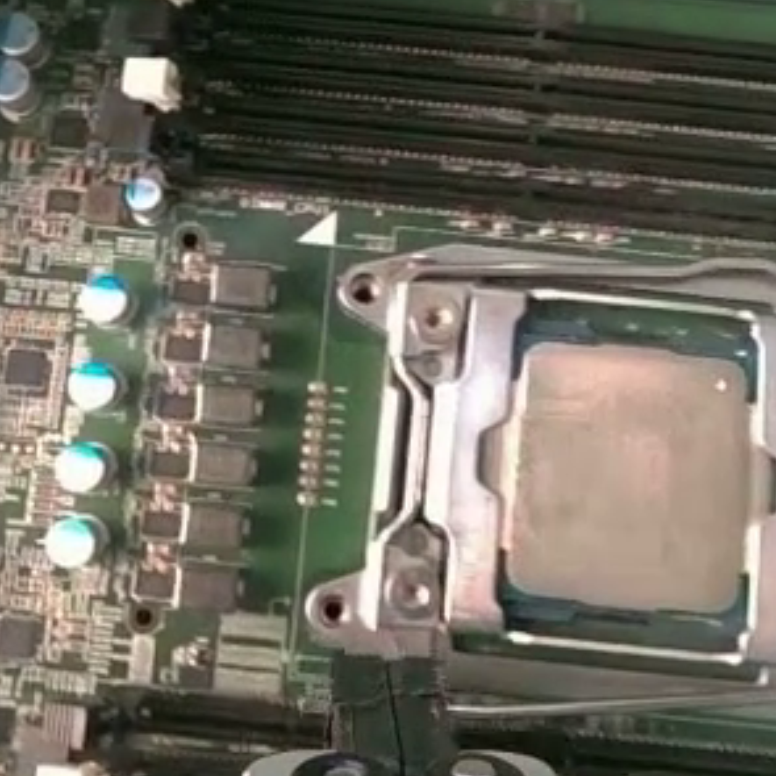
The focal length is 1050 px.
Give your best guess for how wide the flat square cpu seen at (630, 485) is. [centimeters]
4 cm
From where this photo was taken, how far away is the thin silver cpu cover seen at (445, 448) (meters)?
0.18 m
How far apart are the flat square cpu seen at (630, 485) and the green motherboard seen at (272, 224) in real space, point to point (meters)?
0.08 m
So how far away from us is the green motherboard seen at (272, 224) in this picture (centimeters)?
19 cm
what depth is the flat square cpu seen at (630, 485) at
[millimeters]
174 mm
